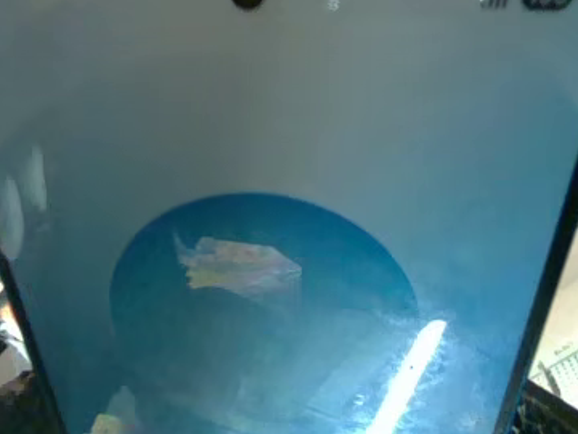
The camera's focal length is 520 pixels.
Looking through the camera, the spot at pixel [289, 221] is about 72 millimetres away.
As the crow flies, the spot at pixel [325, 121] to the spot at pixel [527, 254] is 34 millimetres.
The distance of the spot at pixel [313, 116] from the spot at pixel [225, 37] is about 14 millimetres.
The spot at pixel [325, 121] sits 65 millimetres from the camera.
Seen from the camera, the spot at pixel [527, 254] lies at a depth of 72 millimetres.
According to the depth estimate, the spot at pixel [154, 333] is 83 millimetres from the camera.
